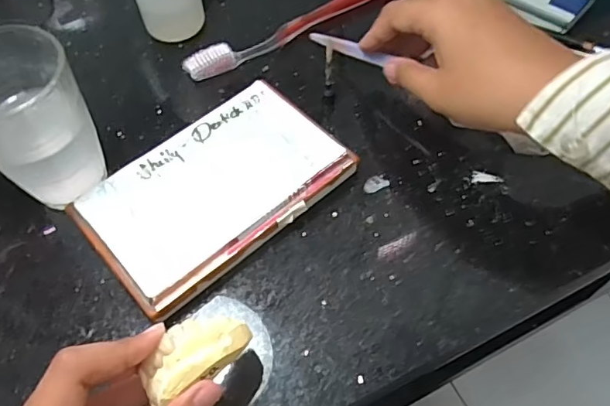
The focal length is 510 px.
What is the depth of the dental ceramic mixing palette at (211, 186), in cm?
31.2
